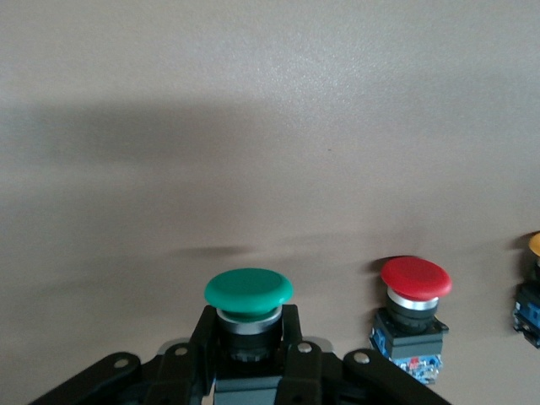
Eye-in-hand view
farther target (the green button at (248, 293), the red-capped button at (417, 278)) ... The red-capped button
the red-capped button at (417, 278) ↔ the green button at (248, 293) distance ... 4 in
